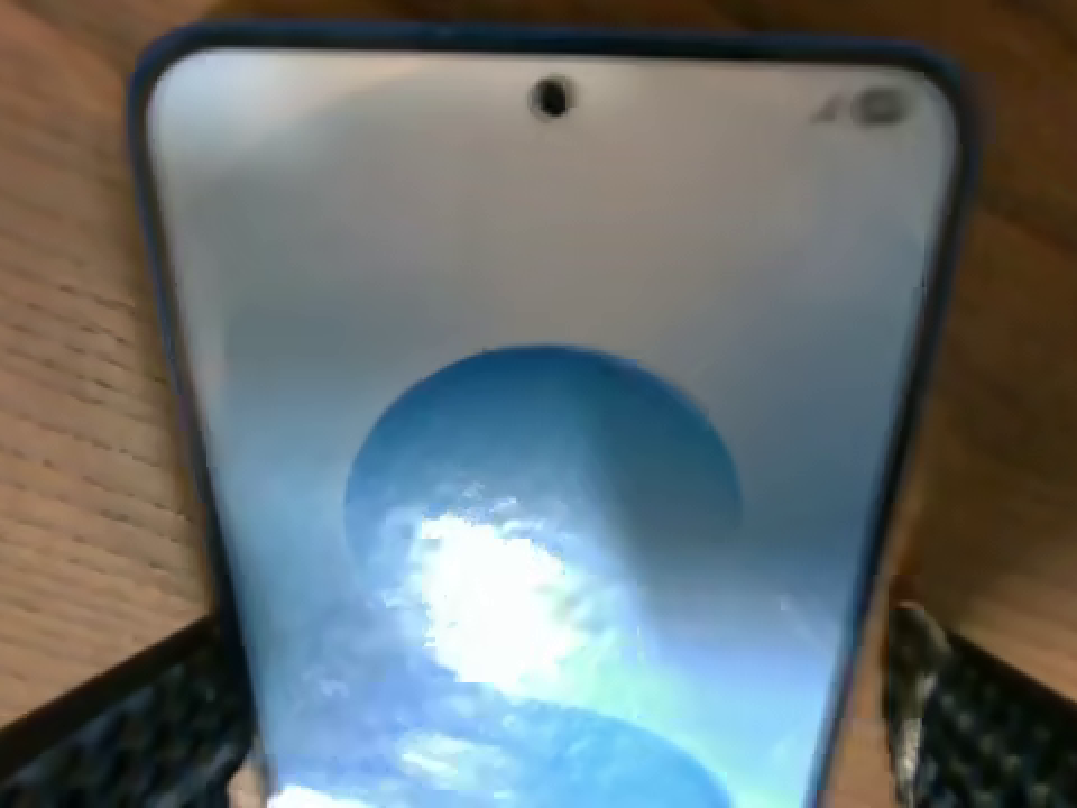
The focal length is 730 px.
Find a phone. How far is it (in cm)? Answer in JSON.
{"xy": [553, 256], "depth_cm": 7.4}
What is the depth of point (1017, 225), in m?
0.076
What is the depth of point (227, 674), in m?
0.091
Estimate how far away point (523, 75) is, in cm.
6.8
